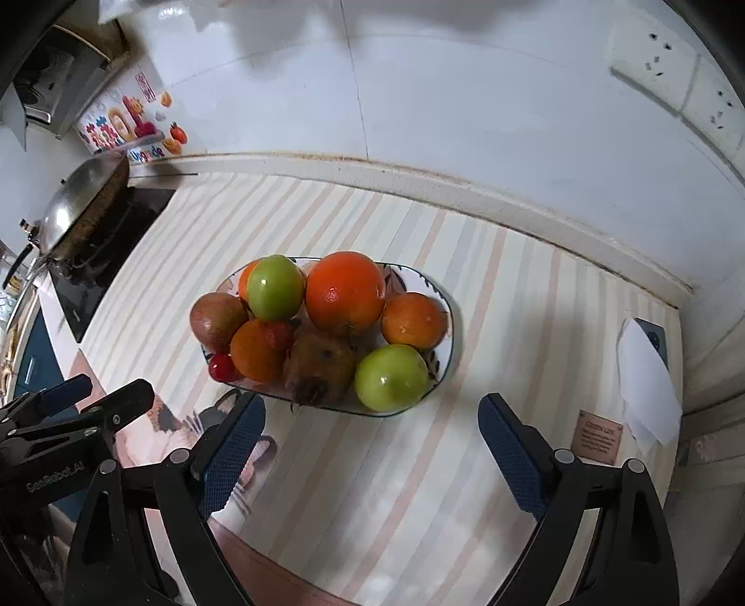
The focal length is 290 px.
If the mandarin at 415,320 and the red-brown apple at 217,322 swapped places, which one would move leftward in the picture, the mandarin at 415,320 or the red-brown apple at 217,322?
the mandarin
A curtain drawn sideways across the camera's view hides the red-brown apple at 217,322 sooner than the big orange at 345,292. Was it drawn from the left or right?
left
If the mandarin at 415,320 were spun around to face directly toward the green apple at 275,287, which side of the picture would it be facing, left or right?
left
